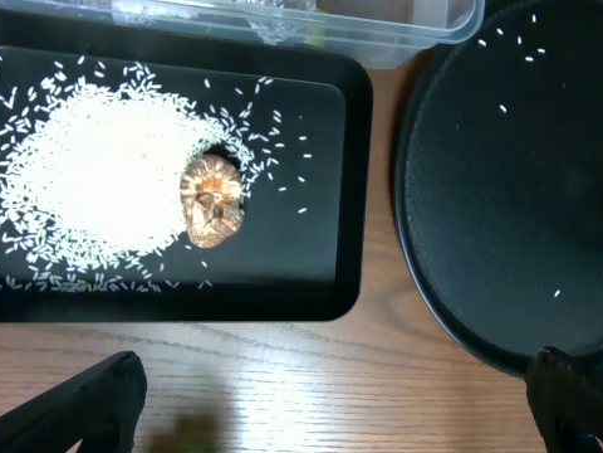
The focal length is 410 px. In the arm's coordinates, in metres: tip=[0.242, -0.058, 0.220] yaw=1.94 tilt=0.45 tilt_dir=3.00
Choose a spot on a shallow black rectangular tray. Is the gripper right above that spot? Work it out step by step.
Shallow black rectangular tray: pixel (285, 269)
Spot straight below the gripper: (268, 249)
Error right in the picture ~ 0.014 m
Error up in the picture ~ -0.017 m
Picture right, in the arm's axes = (cos(yaw), sin(yaw)) = (cos(1.94), sin(1.94)) = (-0.361, 0.933)
Picture up, in the arm's axes = (-sin(yaw), cos(yaw)) = (-0.933, -0.361)
Move = error right * picture right + error up * picture up = 0.014 * (-0.361, 0.933) + (-0.017) * (-0.933, -0.361) = (0.011, 0.019) m
Target = tip + move = (0.242, -0.058) + (0.011, 0.019) = (0.253, -0.039) m
Length of the move = sqrt(0.011**2 + 0.019**2) = 0.022 m
Lined up (within 0.02 m)? 0.022 >= 0.02, so no
